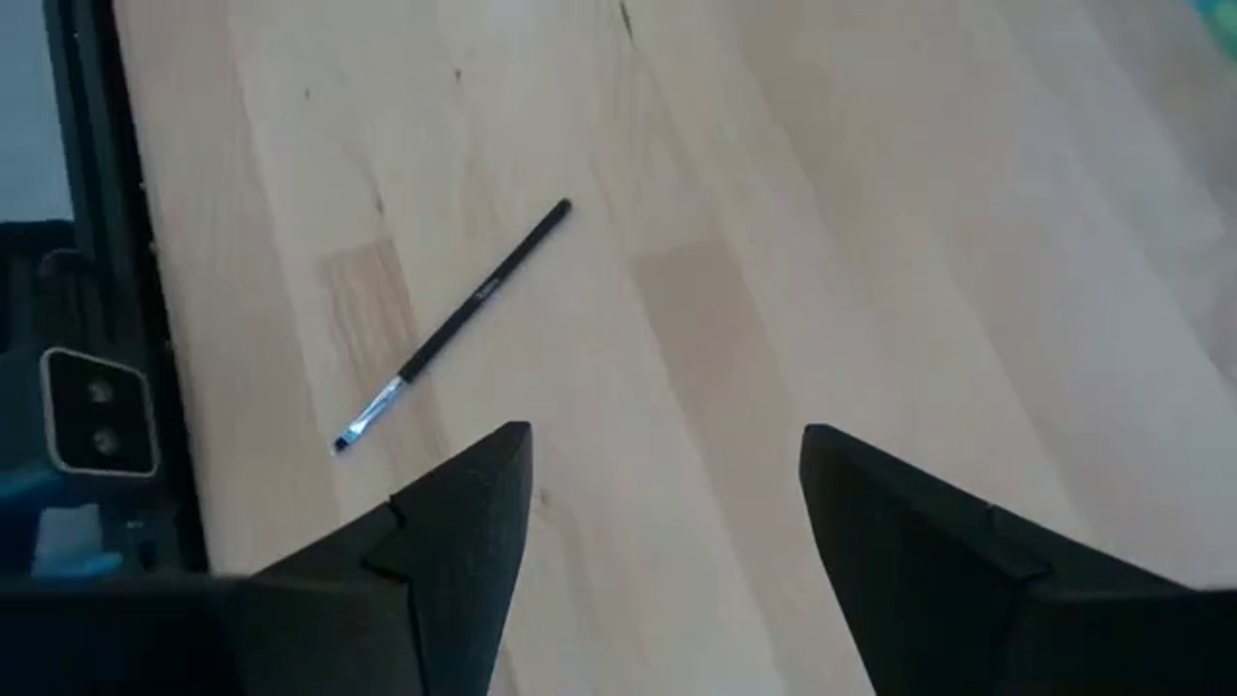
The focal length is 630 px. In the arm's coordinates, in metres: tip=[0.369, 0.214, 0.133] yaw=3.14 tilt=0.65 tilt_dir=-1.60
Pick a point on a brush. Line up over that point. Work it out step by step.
Brush: at (455, 323)
Going straight down, the gripper lands at: (632, 496)
Offset right in the image: about -0.074 m
Offset up in the image: about 0.069 m
Image right, in the arm's axes = (cos(yaw), sin(yaw)) = (cos(3.14), sin(3.14)) = (-1.000, 0.002)
Image up, in the arm's axes = (-sin(yaw), cos(yaw)) = (-0.002, -1.000)
Move = offset right * image right + offset up * image up = -0.074 * (-1.000, 0.002) + 0.069 * (-0.002, -1.000) = (0.074, -0.069) m
Target = tip + move = (0.369, 0.214) + (0.074, -0.069) = (0.443, 0.145) m
Distance to move = sqrt(0.074^2 + (-0.069)^2) = 0.101 m
Already lined up (within 0.02 m)? 0.101 >= 0.02, so no
